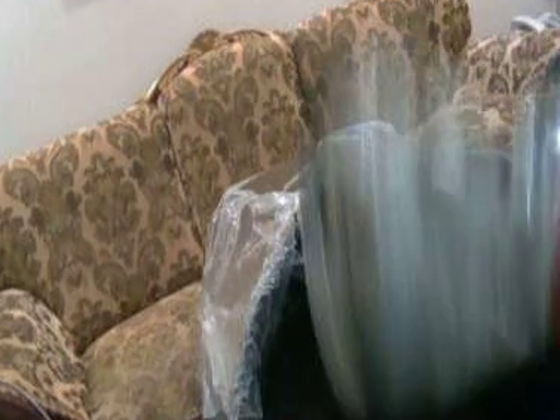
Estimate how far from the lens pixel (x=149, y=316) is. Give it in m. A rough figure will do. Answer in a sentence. The camera is 1.6 meters from pixel (x=149, y=316).
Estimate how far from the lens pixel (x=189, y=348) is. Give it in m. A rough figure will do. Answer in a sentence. The camera is 1.3 meters from pixel (x=189, y=348).
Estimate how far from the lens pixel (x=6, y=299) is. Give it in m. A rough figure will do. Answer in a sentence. The camera is 1.4 meters from pixel (x=6, y=299).
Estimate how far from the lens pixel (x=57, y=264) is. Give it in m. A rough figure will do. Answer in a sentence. The camera is 1.6 meters from pixel (x=57, y=264).
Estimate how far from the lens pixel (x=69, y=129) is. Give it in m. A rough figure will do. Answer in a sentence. The camera is 1.8 meters from pixel (x=69, y=129).
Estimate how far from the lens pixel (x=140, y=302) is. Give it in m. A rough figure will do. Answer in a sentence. The camera is 1.6 meters from pixel (x=140, y=302).
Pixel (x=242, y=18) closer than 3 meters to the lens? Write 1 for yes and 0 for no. 1
